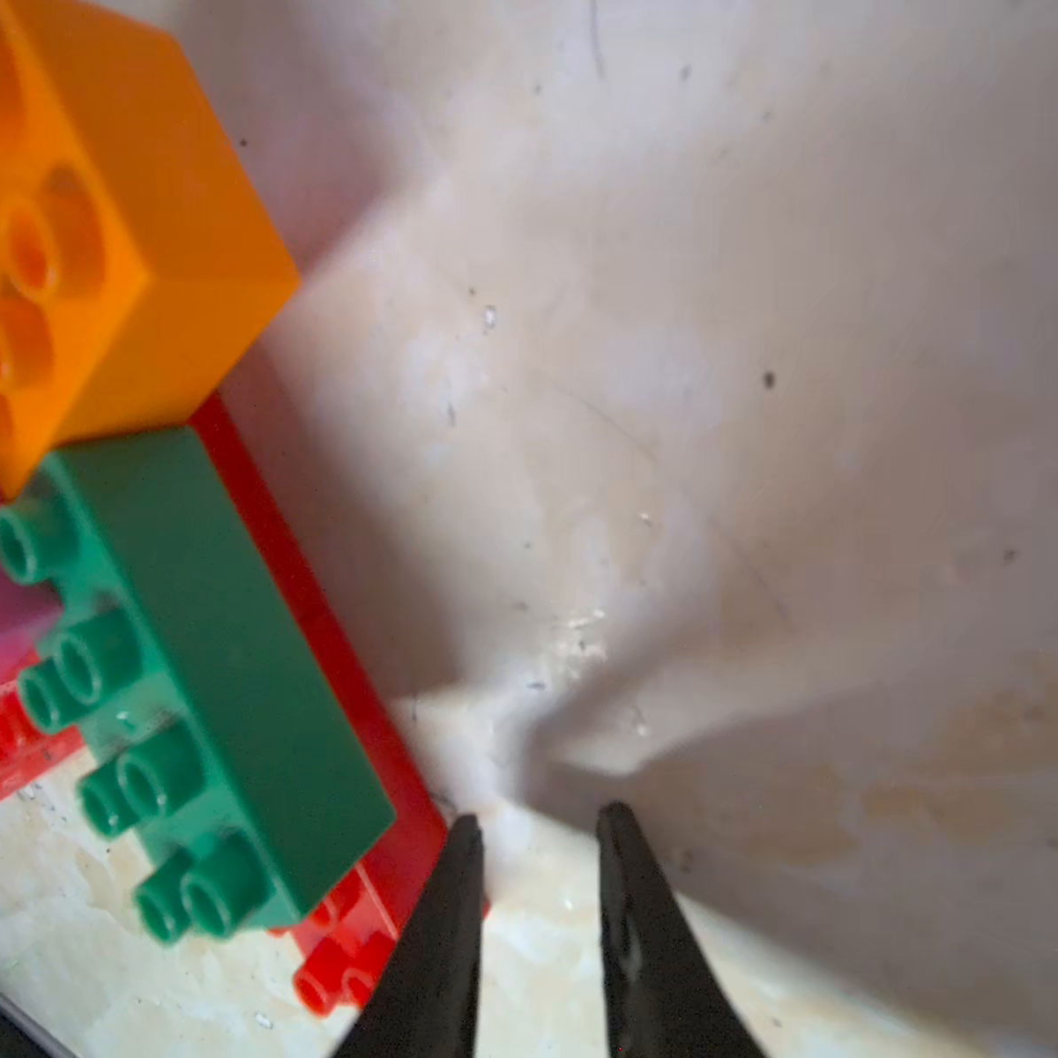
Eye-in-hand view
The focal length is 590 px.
Would the orange brick @ [92, 277] have a smaller row number than the green brick @ [180, 666] in an image array where row 0 is the top?
1: no 2: yes
2

If this image loads line by line from the top down, which of the orange brick @ [92, 277] or the green brick @ [180, 666] appears on screen first?
1: the orange brick 2: the green brick
1

